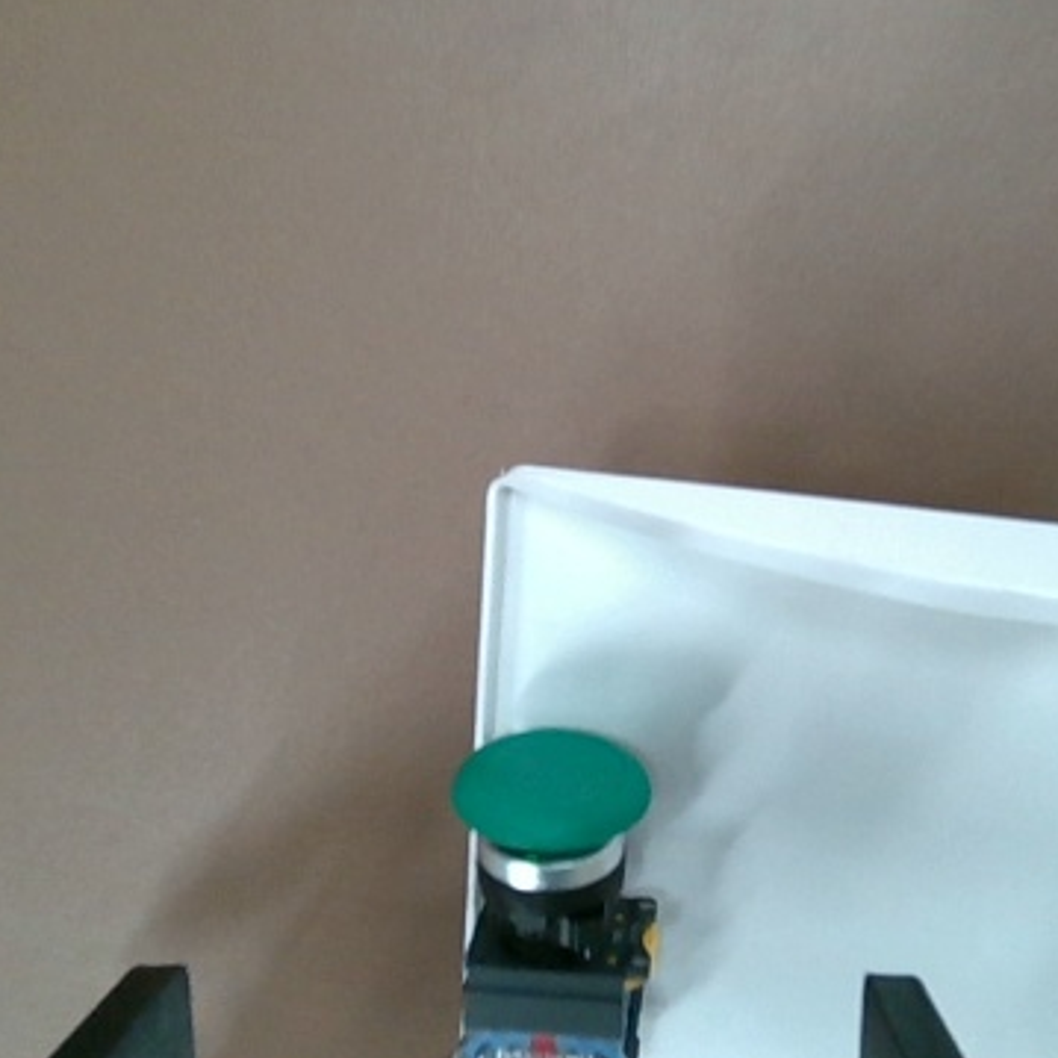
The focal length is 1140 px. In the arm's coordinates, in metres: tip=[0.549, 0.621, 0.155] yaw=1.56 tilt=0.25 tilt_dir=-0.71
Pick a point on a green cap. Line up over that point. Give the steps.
Green cap: at (540, 791)
Where the gripper would land: (634, 709)
Offset right in the image: about -0.017 m
Offset up in the image: about -0.010 m
Image right, in the arm's axes = (cos(yaw), sin(yaw)) = (cos(1.56), sin(1.56)) = (0.011, 1.000)
Image up, in the arm's axes = (-sin(yaw), cos(yaw)) = (-1.000, 0.011)
Move = offset right * image right + offset up * image up = -0.017 * (0.011, 1.000) + (-0.010) * (-1.000, 0.011) = (0.010, -0.017) m
Target = tip + move = (0.549, 0.621) + (0.010, -0.017) = (0.559, 0.604) m
Length of the move = sqrt(0.010^2 + (-0.017)^2) = 0.01972 m
Lined up already (within 0.02 m)? 0.01972 < 0.02, so yes
